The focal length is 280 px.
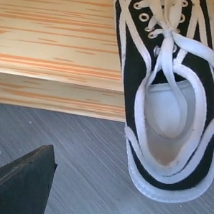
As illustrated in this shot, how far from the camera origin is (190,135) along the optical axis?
0.197 meters

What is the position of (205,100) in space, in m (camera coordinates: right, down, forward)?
(0.072, -0.005, 0.200)

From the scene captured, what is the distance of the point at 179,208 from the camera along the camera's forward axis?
0.380 m

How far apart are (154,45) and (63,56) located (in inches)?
4.63

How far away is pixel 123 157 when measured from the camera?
415 mm

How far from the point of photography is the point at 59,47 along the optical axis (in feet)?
1.003

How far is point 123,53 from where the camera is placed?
0.227m

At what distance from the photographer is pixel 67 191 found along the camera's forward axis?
0.417m

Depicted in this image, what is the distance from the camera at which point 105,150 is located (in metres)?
0.423

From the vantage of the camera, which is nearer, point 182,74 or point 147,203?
point 182,74

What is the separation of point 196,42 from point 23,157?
14.8cm

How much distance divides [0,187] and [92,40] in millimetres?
227

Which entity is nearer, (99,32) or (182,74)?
(182,74)

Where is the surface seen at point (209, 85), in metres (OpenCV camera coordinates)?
(0.078, -0.016, 0.206)

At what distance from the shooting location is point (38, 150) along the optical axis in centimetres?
14.0

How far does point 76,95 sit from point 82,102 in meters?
0.014

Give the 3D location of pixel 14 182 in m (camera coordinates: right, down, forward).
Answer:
(-0.033, 0.027, 0.106)

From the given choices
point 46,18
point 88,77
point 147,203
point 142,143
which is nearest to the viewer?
point 142,143

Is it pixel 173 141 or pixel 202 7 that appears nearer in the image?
pixel 173 141

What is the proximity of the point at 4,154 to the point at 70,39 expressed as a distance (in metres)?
0.238

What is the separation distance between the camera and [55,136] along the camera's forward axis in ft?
1.456

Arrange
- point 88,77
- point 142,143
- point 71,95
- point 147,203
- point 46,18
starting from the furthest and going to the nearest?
1. point 71,95
2. point 147,203
3. point 46,18
4. point 88,77
5. point 142,143

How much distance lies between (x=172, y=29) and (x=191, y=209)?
0.267 m
